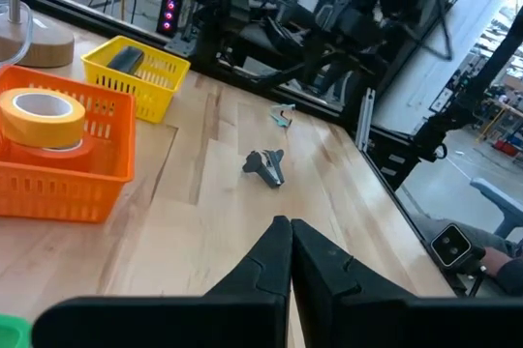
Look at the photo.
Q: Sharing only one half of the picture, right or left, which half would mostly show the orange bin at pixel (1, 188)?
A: Left
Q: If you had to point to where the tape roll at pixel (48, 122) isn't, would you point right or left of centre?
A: Right
